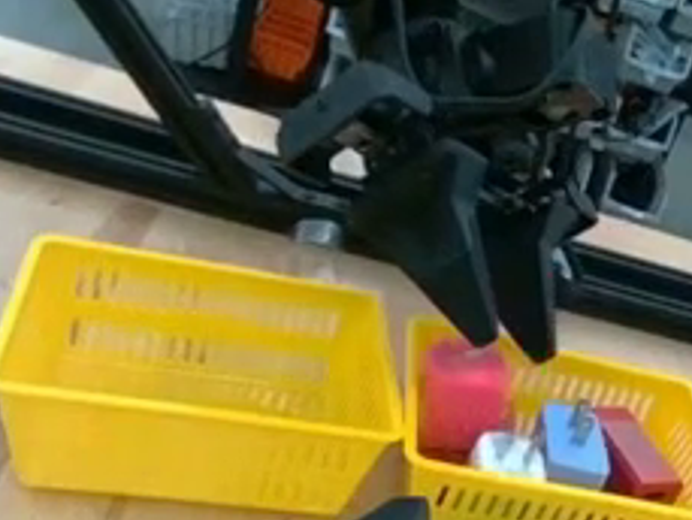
Question: Give me the depth of the surface at x=666, y=512. Report lengths in centimetres.
Answer: 38.1

Question: Give me the depth of the surface at x=321, y=355. Report lengths in centimetres.
Answer: 48.3

Question: Give me the depth of the surface at x=67, y=131. Report lengths in centimetres.
Answer: 64.5

Question: Give me the depth of the surface at x=349, y=134. Report lengths in centimetres.
Answer: 38.7

